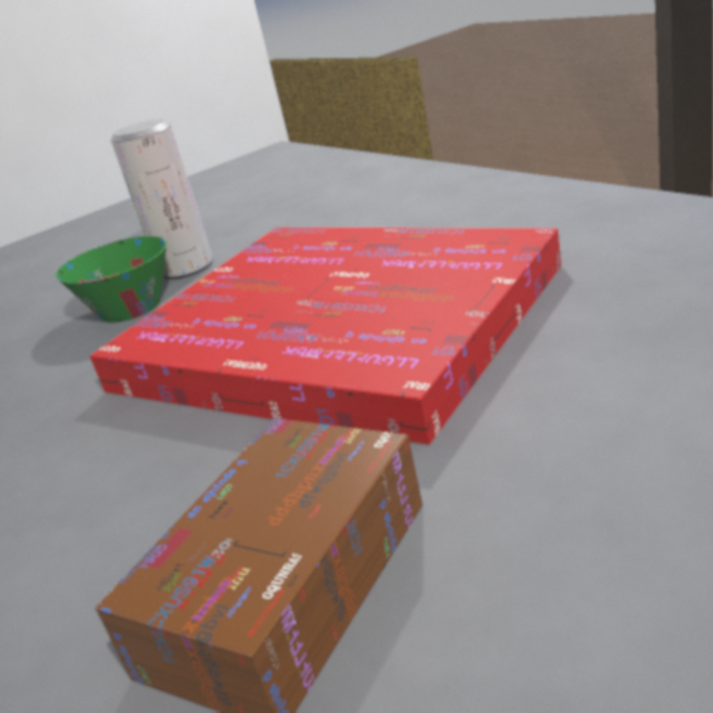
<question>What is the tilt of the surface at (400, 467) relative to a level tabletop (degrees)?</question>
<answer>around 90°</answer>
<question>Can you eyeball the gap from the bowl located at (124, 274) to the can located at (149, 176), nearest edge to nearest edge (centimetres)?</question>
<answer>around 0.6 centimetres</answer>
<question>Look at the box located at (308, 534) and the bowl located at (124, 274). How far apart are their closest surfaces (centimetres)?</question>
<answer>around 28.6 centimetres</answer>
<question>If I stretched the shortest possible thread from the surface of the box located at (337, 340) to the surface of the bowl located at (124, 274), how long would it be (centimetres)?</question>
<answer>around 4.7 centimetres</answer>
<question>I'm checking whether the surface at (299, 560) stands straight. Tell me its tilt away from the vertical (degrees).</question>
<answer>around 90°</answer>
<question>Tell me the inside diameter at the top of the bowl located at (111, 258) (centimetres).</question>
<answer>around 9.0 centimetres</answer>
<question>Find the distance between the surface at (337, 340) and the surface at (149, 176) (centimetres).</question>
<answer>around 29.2 centimetres</answer>
